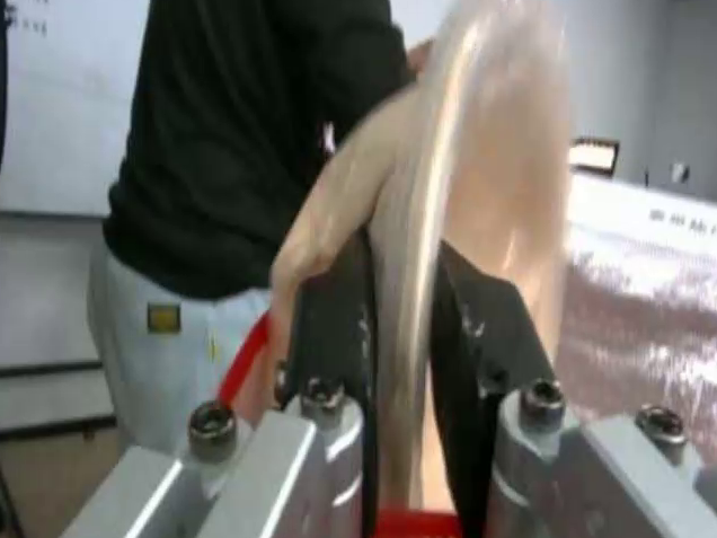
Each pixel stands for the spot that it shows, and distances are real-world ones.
the spot at (x=171, y=403) to the spot at (x=93, y=41) straight line: 1.74 meters.
the spot at (x=235, y=228) / the spot at (x=249, y=266) distance: 0.05 meters.
camera range to the spot at (x=63, y=112): 2.07 meters.
